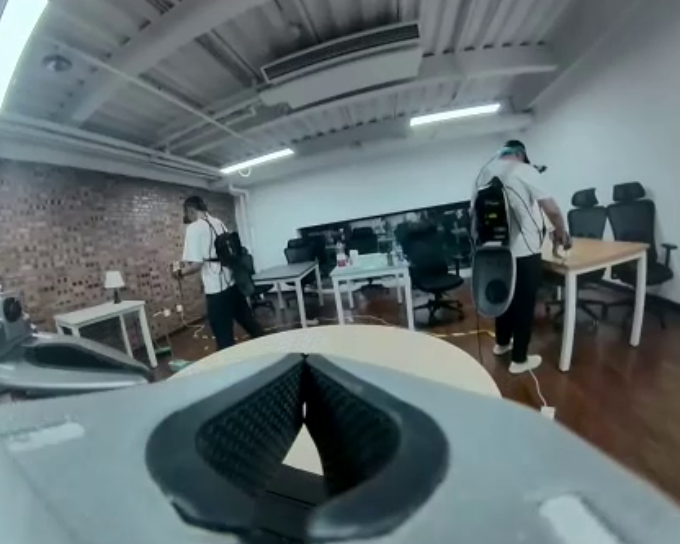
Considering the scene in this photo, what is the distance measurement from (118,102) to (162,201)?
1671 mm

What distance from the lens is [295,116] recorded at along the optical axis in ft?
8.49

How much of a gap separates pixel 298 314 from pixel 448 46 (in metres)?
4.18

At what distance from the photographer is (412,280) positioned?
2.99 m

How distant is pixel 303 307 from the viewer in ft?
9.66

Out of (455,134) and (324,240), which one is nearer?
(455,134)

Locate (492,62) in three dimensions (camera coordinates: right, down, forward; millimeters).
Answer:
(1861, -2279, 2014)

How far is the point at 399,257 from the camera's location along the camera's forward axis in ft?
8.27

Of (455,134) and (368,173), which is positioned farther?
(368,173)

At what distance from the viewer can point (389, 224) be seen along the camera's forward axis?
4.65 metres

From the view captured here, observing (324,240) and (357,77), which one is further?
(324,240)

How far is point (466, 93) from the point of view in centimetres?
310.4

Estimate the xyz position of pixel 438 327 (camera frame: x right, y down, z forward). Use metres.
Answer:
(1.074, 0.617, 2.658)

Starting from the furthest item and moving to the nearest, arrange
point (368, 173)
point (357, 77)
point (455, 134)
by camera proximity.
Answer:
point (368, 173)
point (455, 134)
point (357, 77)

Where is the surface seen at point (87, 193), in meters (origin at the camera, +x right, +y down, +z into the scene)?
(-2.889, -0.793, 1.870)

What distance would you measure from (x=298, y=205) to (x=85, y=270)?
3721mm

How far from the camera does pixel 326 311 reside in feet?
12.08

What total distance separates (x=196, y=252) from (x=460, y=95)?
4295 mm

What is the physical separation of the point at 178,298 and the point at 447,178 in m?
5.01

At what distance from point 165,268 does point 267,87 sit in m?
2.86

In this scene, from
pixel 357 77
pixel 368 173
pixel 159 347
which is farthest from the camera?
pixel 368 173

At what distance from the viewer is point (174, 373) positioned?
2158 millimetres

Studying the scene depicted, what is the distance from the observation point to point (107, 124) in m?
1.83
